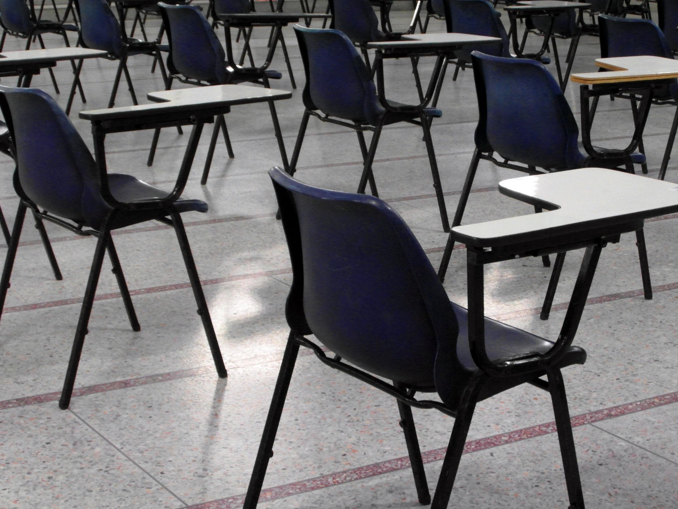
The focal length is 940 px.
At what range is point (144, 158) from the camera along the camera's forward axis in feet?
16.8

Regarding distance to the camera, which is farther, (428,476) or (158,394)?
(158,394)

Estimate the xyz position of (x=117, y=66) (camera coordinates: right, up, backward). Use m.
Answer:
(-1.99, 1.69, -8.52)

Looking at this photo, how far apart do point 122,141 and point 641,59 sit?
10.2 feet

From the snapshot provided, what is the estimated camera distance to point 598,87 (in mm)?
3177

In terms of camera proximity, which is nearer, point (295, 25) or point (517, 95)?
point (517, 95)

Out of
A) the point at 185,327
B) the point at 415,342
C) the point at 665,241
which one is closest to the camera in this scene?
the point at 415,342

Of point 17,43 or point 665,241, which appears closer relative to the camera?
point 665,241

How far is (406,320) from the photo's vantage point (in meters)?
1.45

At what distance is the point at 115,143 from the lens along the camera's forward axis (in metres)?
5.54

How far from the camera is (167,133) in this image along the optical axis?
5.86 meters

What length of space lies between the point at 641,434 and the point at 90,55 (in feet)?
8.25

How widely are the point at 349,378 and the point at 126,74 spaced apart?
13.6 feet

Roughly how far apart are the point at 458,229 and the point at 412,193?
3103mm

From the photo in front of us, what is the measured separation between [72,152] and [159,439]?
2.40 ft

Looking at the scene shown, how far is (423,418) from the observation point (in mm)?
2298

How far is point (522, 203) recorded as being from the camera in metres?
4.28

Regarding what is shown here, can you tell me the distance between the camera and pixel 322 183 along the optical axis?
460 centimetres

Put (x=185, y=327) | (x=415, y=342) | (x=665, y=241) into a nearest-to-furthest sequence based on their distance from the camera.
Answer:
(x=415, y=342) → (x=185, y=327) → (x=665, y=241)

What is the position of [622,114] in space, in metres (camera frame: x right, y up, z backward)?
(1.90, 0.94, -6.34)

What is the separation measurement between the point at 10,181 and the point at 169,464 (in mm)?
3058

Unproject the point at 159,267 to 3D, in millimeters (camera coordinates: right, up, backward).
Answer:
(-649, -49, -3415)

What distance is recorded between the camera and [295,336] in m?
1.74
